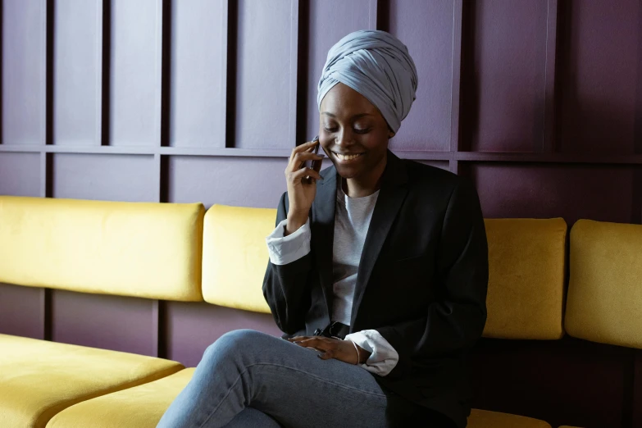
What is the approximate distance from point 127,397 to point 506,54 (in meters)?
1.54

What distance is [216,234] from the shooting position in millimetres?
2508

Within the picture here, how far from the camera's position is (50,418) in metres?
2.00

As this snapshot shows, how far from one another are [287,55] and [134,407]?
4.35 feet

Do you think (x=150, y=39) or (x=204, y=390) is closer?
(x=204, y=390)

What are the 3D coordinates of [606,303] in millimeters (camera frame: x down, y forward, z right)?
(244, 1979, 776)

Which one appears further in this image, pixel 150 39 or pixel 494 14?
pixel 150 39

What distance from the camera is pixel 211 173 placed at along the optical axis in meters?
2.78

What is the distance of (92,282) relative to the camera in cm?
271

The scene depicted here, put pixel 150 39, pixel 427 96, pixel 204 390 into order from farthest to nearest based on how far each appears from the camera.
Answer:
1. pixel 150 39
2. pixel 427 96
3. pixel 204 390

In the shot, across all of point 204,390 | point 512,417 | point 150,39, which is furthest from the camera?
point 150,39

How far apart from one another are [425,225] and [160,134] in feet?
4.33

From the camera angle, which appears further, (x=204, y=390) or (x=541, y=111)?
(x=541, y=111)

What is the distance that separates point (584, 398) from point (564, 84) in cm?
96

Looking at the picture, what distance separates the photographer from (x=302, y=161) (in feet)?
6.66

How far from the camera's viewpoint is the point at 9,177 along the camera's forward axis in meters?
3.19

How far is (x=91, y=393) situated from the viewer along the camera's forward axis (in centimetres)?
214

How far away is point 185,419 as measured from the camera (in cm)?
152

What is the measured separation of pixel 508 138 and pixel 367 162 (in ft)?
2.02

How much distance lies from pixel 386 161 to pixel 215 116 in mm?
961

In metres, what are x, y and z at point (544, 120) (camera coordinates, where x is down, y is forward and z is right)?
(-0.28, 2.21, 0.68)

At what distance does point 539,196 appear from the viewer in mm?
2266

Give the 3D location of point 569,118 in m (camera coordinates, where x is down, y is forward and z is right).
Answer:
(-0.29, 2.22, 0.76)
